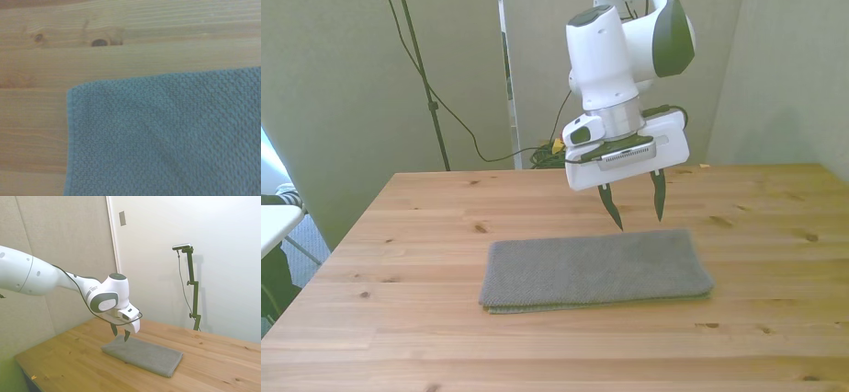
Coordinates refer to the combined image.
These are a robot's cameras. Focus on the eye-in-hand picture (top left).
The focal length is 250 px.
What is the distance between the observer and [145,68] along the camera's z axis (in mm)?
231

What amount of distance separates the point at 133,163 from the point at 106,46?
11.4 cm

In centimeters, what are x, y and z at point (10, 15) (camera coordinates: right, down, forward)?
(-13.5, -9.5, 28.5)

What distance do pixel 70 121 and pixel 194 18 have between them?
0.488 feet

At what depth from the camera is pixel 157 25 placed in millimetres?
237

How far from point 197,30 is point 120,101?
0.094 m

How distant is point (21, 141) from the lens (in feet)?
0.811

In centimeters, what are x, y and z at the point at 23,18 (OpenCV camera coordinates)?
(-11.7, -8.9, 27.9)

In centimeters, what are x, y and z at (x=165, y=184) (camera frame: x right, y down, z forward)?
(2.9, 6.8, 20.2)

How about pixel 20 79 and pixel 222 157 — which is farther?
pixel 20 79

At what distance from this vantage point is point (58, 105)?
0.807 feet

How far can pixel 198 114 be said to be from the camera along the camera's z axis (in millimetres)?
205

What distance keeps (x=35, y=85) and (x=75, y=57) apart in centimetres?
5.0

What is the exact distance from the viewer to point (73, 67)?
25.0 centimetres

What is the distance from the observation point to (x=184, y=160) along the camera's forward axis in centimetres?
19.9

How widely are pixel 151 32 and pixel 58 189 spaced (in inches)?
6.61

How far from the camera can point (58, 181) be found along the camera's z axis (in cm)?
22.9

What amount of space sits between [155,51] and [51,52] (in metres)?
0.109

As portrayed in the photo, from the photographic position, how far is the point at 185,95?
0.209m

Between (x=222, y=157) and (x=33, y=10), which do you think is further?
(x=33, y=10)
